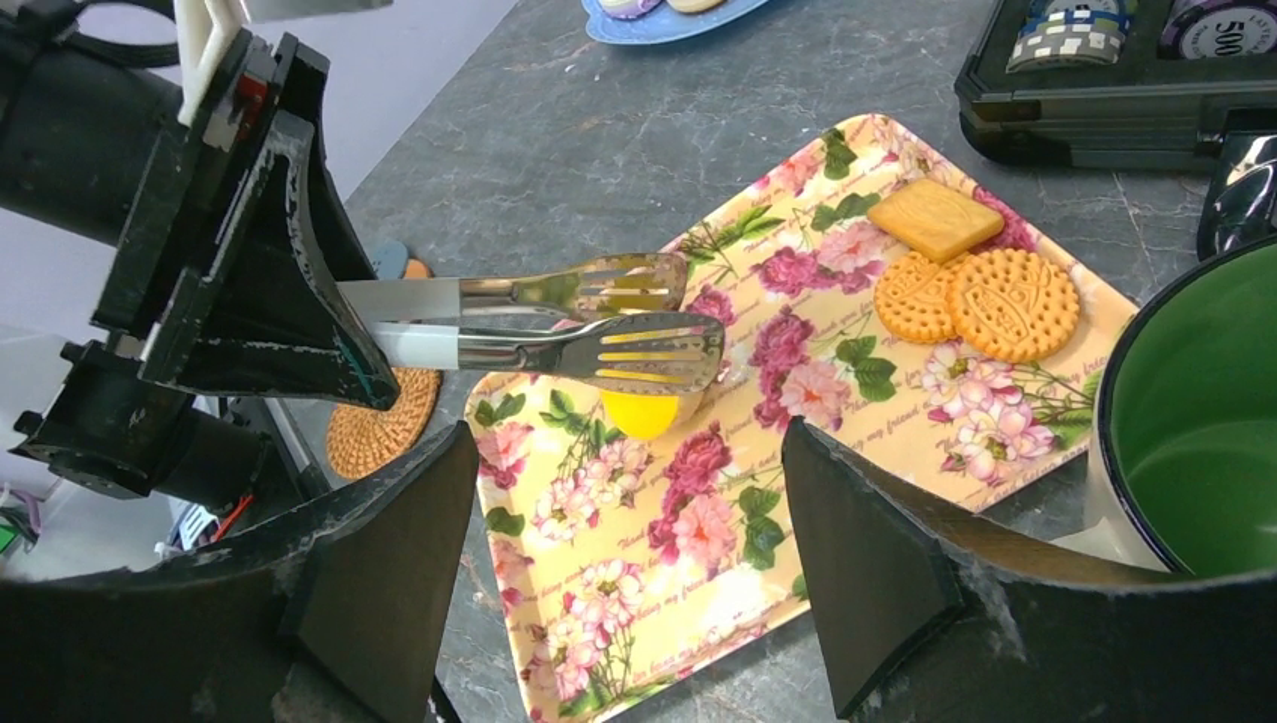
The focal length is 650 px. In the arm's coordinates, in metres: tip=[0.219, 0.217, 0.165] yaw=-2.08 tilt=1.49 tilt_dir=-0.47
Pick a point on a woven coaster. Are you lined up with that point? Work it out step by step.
Woven coaster: pixel (369, 436)
Going straight down, the gripper lands at: (813, 590)
Offset right in the image ≈ -0.293 m
Offset up in the image ≈ 0.142 m
Image right, in the arm's axes = (cos(yaw), sin(yaw)) = (cos(-2.08), sin(-2.08)) = (-0.487, -0.873)
Image up, in the arm's axes = (-sin(yaw), cos(yaw)) = (0.873, -0.487)
Move = offset right × image right + offset up × image up = -0.293 × (-0.487, -0.873) + 0.142 × (0.873, -0.487) = (0.267, 0.187) m
Target = tip + move = (0.219, 0.217) + (0.267, 0.187) = (0.486, 0.404) m
Length of the move = √(0.267² + 0.187²) = 0.326 m
Lined up (within 0.02 m)? 0.326 ≥ 0.02, so no
